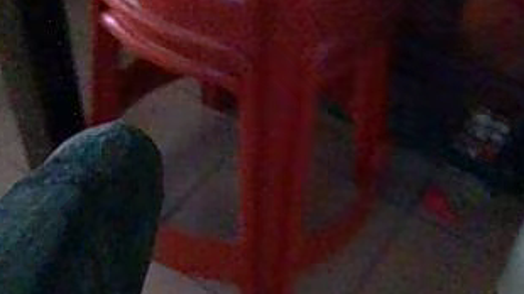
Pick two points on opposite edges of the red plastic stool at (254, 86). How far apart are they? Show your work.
Real size ≈ 33.4 cm
Edge pixels: (96, 74), (386, 97)
Apparent size = √((386 − 96)² + (97 − 74)²) = 291 px
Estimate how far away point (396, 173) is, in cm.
102.4
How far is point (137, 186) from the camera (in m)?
0.092
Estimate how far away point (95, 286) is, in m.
0.077
